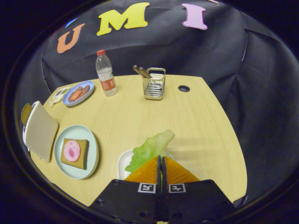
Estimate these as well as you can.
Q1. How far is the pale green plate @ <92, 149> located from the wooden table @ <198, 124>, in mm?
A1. Around 337 millimetres, point to point.

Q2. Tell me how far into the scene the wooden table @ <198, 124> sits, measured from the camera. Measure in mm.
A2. I'd estimate 292 millimetres.

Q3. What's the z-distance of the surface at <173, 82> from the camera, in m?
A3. Close to 0.476 metres.

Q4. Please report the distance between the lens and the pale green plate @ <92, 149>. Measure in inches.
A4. It's 9.2 inches away.

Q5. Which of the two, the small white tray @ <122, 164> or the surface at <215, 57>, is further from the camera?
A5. The surface at <215, 57> lies farther out.

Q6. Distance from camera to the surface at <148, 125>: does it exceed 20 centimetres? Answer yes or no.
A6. Yes

